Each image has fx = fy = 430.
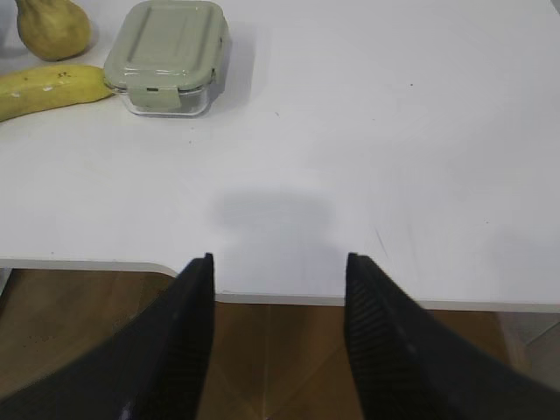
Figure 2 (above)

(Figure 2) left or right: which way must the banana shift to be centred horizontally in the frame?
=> right
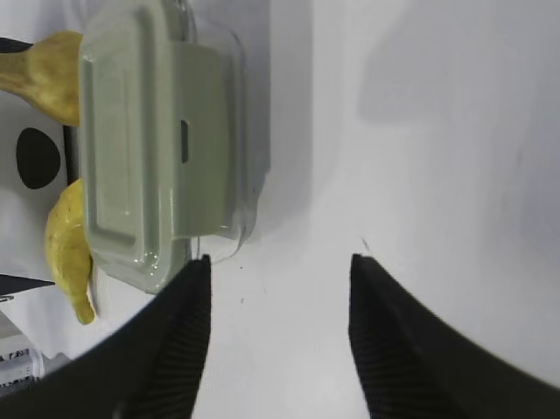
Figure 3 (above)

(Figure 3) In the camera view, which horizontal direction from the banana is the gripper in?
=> right
